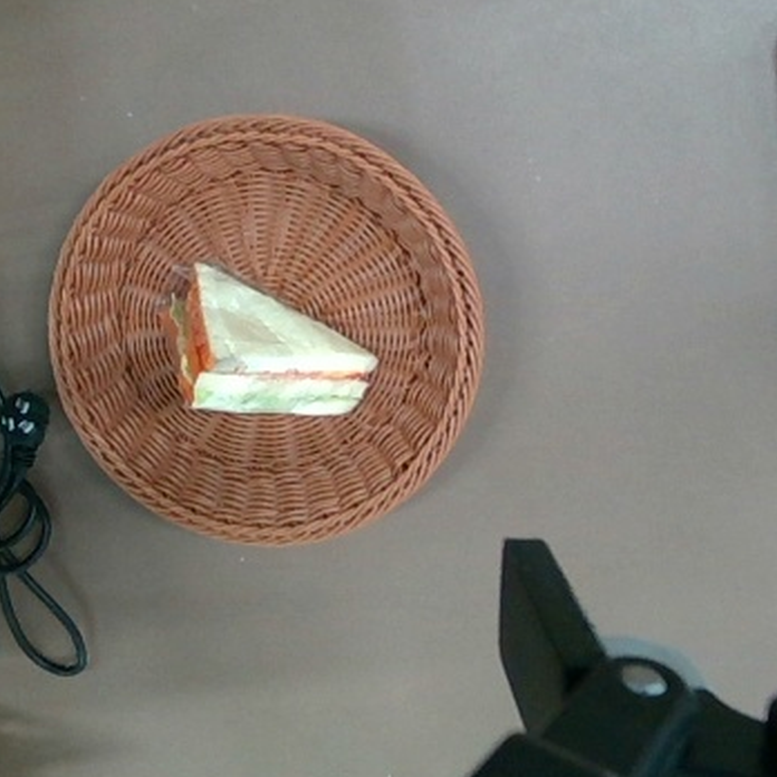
Should the camera swing right or left to carry the sandwich away from the centre of the view?
A: right
B: left
A
Is a small cleared corner of the counter enough for the sandwich if it's enough for the round reddish-brown wicker basket at (358, 197)?
A: yes
B: no
A
